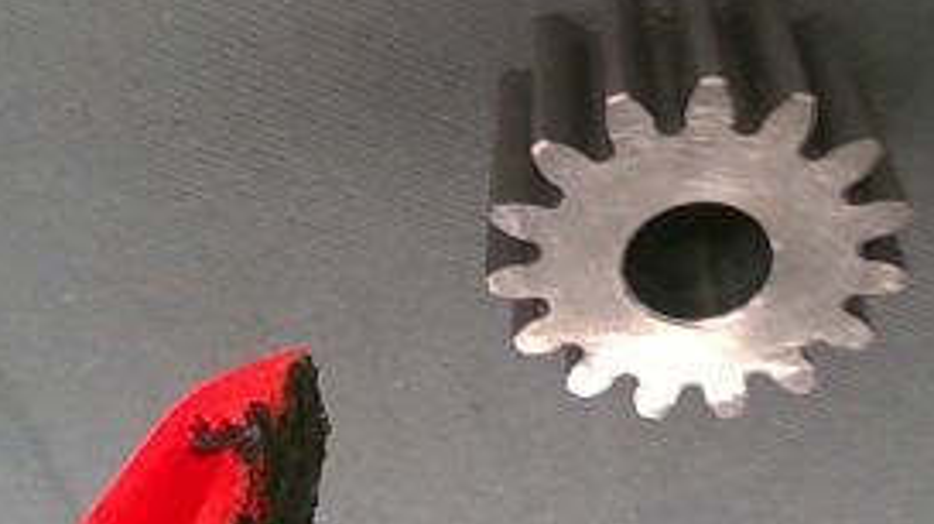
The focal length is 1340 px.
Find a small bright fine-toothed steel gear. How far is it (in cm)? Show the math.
Pixel: (703, 210)
Endpoints: (494, 190), (898, 190)
Apparent span = 898 − 494 = 404 px
True span ≈ 4.1 cm
Distance = focal length × true span / apparent span = 1340 × 4.1 / 404 = 13.6 cm
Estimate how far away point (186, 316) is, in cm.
17.2
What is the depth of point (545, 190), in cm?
13.3
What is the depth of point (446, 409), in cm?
18.2
